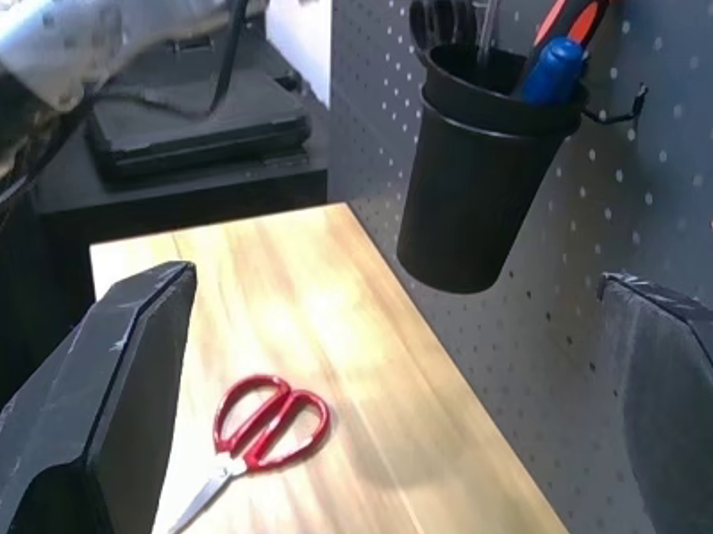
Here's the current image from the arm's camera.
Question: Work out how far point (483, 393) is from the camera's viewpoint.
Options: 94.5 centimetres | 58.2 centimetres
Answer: 58.2 centimetres

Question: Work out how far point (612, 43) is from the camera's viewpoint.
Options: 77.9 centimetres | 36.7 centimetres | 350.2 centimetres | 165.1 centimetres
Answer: 36.7 centimetres

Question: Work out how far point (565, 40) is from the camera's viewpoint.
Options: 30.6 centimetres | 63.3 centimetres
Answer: 30.6 centimetres

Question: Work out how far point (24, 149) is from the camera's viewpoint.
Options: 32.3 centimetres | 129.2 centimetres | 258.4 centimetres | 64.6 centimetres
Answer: 32.3 centimetres

